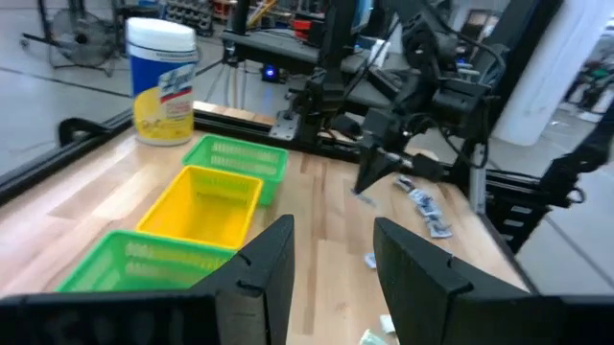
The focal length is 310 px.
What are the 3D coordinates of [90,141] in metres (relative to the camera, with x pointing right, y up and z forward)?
(-0.377, 0.059, 0.530)

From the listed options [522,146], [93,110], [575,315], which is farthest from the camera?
[522,146]

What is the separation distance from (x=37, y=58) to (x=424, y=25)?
4407mm

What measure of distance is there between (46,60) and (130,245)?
14.002 ft

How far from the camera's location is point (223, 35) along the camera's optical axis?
3.309 feet

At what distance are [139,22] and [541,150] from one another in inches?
170.44

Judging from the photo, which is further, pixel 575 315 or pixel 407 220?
pixel 407 220

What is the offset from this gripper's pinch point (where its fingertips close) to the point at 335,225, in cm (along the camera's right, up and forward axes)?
(3.0, -6.1, 38.3)

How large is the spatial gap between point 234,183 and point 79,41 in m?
3.992

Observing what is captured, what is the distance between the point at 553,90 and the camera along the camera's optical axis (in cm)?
346.6

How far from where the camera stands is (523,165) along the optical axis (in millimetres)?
3120

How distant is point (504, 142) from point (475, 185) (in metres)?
3.574

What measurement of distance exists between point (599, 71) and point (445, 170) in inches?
209.63

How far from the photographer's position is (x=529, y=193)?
721mm

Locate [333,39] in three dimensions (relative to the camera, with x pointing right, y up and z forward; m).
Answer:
(0.045, 0.258, 0.590)

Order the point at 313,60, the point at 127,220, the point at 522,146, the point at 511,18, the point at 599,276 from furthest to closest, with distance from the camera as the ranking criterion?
the point at 522,146
the point at 599,276
the point at 313,60
the point at 511,18
the point at 127,220

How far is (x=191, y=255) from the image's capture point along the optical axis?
0.323 meters

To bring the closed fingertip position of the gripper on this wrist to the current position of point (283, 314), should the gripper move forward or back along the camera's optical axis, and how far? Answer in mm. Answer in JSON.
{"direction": "back", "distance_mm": 28}

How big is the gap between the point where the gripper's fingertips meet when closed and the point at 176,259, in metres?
0.272

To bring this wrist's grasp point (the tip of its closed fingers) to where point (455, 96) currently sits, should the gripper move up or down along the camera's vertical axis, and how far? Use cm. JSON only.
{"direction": "up", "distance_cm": 13.0}

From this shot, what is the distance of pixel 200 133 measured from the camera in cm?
67.9

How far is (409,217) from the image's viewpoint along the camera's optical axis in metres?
0.560

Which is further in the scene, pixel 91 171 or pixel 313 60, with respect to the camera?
pixel 313 60

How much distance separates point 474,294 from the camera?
2.27 inches

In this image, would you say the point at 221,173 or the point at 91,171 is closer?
the point at 221,173

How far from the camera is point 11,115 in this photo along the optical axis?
227.9cm

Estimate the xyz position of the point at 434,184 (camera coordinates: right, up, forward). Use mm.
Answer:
(279, -20, 697)
